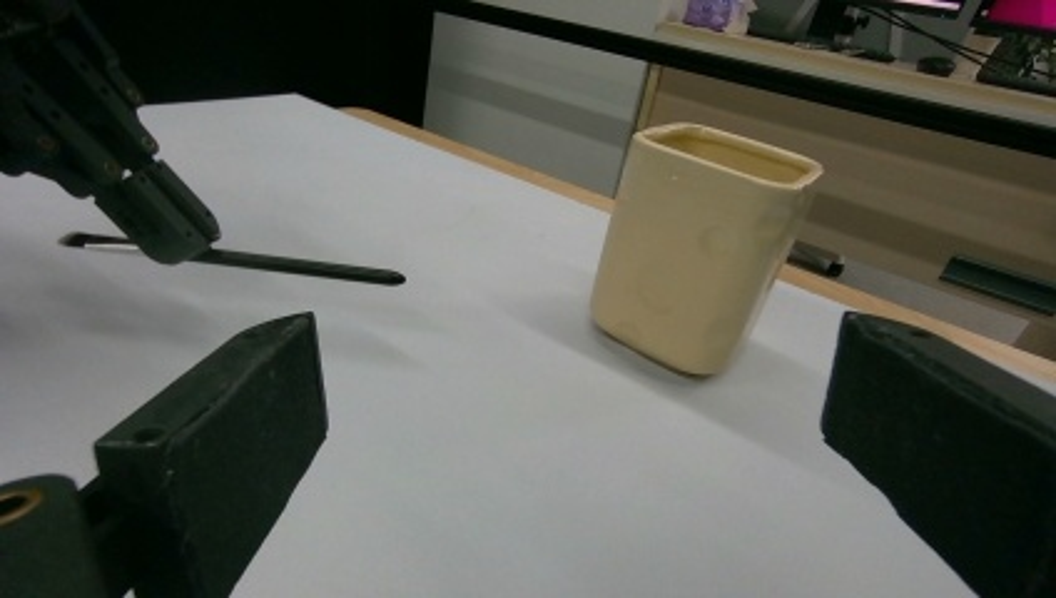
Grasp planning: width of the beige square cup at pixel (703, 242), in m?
0.084 metres, roughly.
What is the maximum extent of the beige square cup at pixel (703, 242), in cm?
Around 13.2 centimetres, longest side.
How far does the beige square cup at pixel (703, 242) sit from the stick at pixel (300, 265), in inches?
Somewhere around 7.5 inches.
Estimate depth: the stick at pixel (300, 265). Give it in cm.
26.0 centimetres from the camera.
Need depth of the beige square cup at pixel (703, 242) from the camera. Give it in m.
Somewhere near 0.244 metres.
